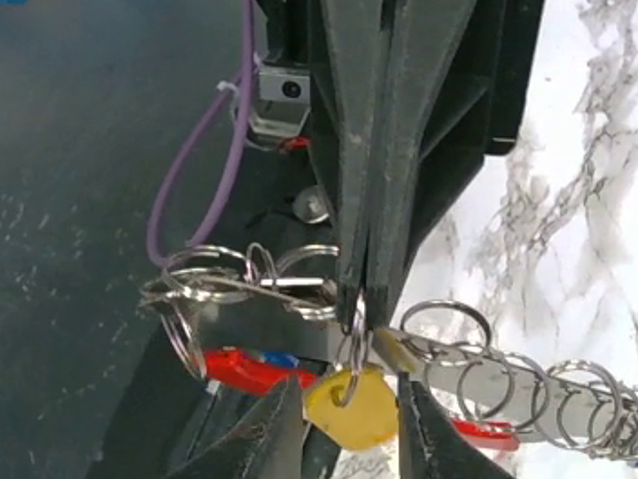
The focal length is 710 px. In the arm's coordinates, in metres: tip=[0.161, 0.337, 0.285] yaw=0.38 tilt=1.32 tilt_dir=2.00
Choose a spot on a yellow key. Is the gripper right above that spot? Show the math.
Yellow key: at (359, 427)
Spot straight below the gripper: (370, 427)
Offset right in the picture ≈ -0.003 m
Offset up in the picture ≈ 0.001 m
Picture right, in the arm's axes = (cos(yaw), sin(yaw)) = (cos(0.38), sin(0.38)) = (0.929, 0.371)
Picture up, in the arm's axes = (-sin(yaw), cos(yaw)) = (-0.371, 0.929)
Move = offset right · picture right + offset up · picture up = -0.003 · (0.929, 0.371) + 0.001 · (-0.371, 0.929) = (-0.003, 0.000) m
New position = tip + move = (0.161, 0.337) + (-0.003, 0.000) = (0.158, 0.337) m
Length of the move = √((-0.003)² + 0.000²) = 0.003 m
Lined up (within 0.02 m)? 0.003 < 0.02, so yes
